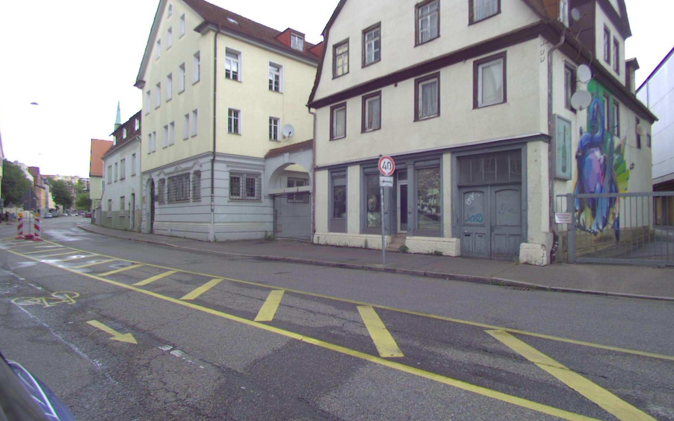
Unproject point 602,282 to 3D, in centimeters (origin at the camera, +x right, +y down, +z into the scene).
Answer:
(588, 155, 824)

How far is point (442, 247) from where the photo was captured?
1260 centimetres

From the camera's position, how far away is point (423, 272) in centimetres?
964

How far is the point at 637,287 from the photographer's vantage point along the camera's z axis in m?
7.68

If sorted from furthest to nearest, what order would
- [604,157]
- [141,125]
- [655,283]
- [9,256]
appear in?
[141,125], [604,157], [9,256], [655,283]

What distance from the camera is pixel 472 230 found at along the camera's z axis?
12.2 m

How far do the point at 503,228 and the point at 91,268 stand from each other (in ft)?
39.7

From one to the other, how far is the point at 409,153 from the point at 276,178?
9.51 meters

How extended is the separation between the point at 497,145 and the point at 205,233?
1416cm

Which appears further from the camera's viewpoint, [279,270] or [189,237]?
[189,237]

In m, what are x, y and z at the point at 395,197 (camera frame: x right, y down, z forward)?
(2.34, -0.52, 14.79)

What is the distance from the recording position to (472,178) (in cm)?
1225

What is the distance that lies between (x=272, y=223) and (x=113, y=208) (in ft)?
72.6

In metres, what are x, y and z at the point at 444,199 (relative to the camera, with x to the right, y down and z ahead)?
(3.72, -0.38, 12.72)

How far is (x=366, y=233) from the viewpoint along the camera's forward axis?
15263 millimetres

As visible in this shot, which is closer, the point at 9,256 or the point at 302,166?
the point at 9,256

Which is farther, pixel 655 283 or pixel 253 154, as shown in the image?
pixel 253 154

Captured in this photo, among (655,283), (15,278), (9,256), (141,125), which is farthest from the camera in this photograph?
(141,125)

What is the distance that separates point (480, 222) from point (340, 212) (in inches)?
252

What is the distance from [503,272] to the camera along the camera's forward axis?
9442 millimetres

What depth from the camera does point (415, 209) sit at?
45.0 feet

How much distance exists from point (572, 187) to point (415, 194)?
16.6 ft

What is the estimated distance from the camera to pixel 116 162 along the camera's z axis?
111 feet
